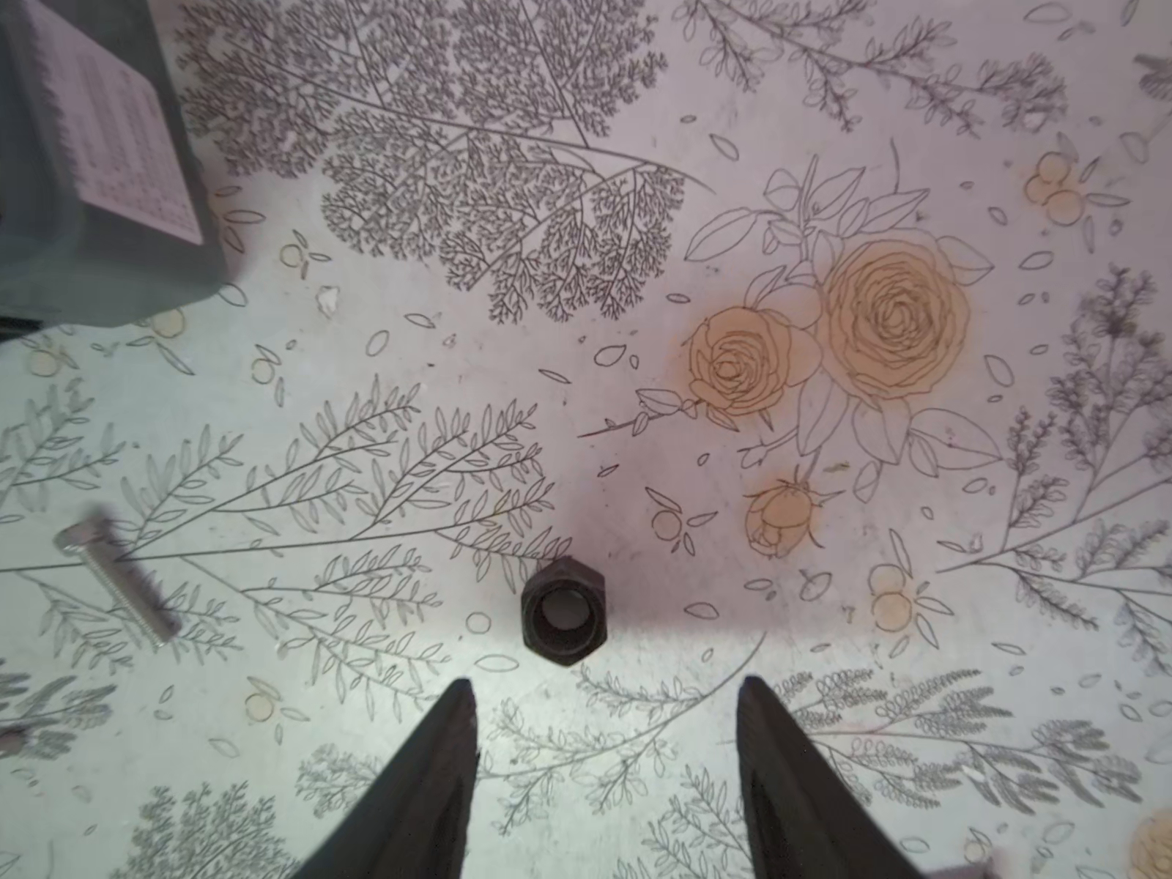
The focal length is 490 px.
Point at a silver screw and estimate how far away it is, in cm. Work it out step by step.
Pixel: (90, 551)
Endpoints: (64, 529), (171, 637)
Size in pixels = sqrt((171 - 64)^2 + (637 - 529)^2) = 152 px
Physical size: about 3.8 cm
Distance from the camera = focal length * physical size / size in pixels = 490 * 3.8 / 152 = 12.2 cm
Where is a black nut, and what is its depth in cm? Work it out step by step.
Pixel: (564, 593)
Endpoints: (521, 611), (606, 611)
Size in pixels = 606 - 521 = 85 px
Physical size: about 2.1 cm
Distance from the camera = focal length * physical size / size in pixels = 490 * 2.1 / 85 = 12.1 cm
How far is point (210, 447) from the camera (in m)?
0.129
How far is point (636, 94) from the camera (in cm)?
12.6
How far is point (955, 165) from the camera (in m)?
0.127
